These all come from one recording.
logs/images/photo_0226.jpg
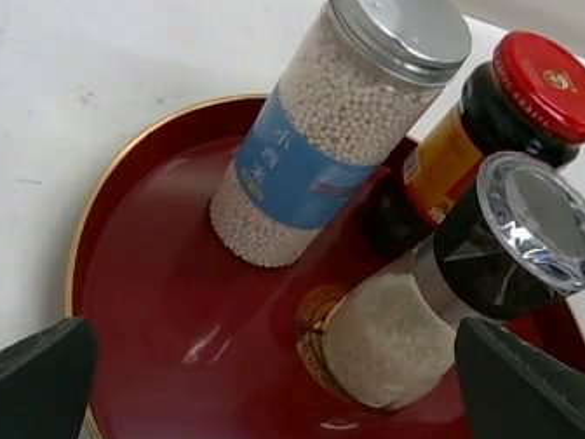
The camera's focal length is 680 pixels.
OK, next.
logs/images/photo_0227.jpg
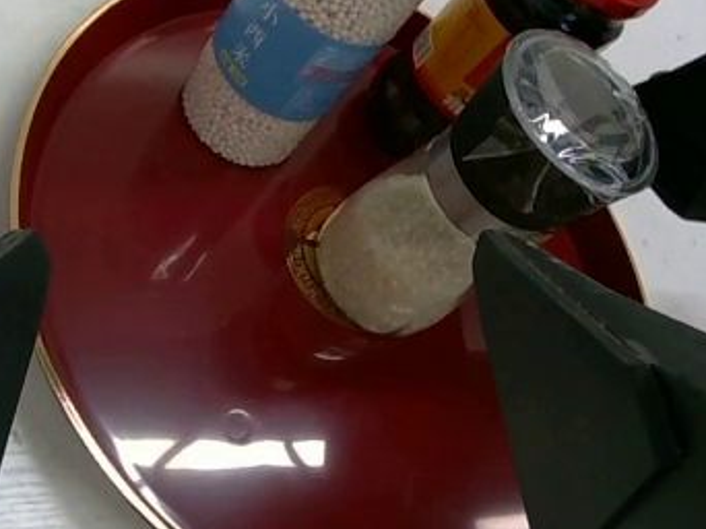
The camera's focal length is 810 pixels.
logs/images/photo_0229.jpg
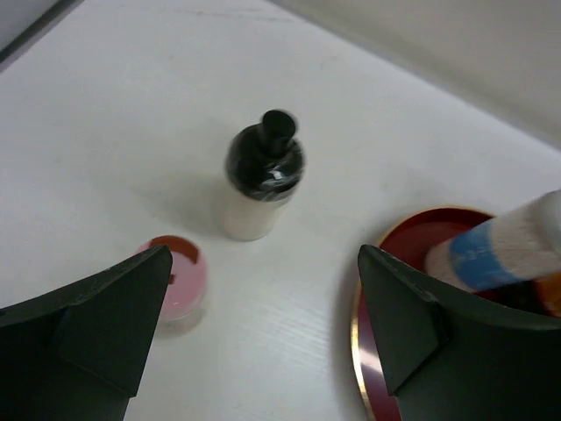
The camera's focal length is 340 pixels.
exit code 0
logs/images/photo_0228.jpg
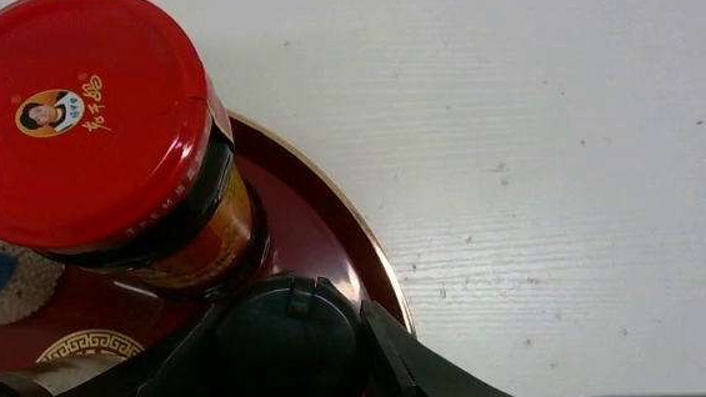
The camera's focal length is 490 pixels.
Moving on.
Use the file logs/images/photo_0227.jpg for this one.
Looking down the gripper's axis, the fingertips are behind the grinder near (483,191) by 7.8 centimetres.
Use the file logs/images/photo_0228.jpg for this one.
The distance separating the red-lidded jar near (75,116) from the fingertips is 7.9 centimetres.
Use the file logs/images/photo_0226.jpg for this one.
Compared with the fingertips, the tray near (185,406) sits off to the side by 4.2 centimetres to the left.
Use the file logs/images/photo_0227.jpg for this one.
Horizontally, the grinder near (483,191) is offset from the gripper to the right.
